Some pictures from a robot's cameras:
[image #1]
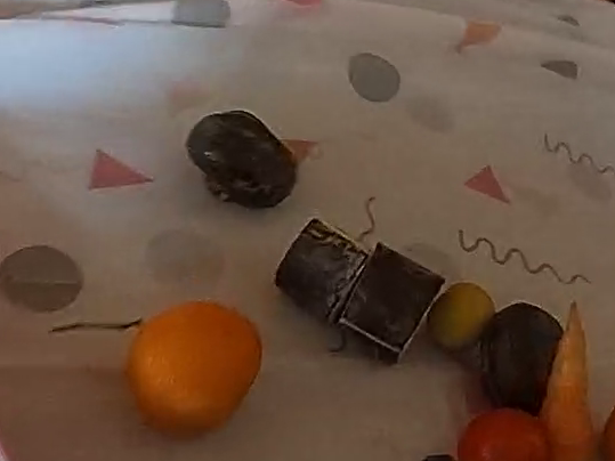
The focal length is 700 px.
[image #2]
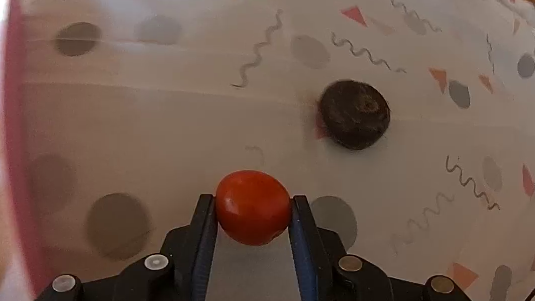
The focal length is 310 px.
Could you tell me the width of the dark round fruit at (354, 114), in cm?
4.1 cm
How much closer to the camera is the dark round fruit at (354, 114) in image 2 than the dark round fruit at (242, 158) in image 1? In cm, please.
10.3 cm
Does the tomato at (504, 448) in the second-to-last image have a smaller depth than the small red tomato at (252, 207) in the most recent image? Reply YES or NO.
NO
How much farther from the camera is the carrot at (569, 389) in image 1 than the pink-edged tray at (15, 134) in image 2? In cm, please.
9.0 cm
